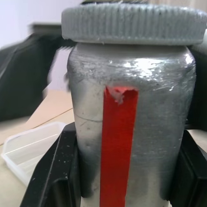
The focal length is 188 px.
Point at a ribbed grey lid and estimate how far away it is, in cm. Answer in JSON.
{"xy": [134, 24], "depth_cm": 5.2}
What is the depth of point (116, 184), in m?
0.064
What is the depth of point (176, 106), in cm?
5.7
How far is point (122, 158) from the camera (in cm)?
6.0
